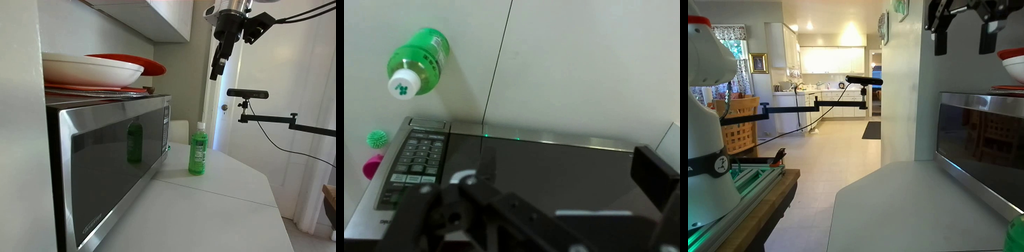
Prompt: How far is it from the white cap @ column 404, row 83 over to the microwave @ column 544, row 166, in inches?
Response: 11.0 inches

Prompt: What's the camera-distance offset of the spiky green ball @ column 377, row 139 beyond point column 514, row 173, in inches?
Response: 4.0 inches

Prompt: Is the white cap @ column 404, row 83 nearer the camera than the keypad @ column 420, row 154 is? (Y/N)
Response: Y

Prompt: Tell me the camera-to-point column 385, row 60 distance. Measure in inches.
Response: 18.7 inches

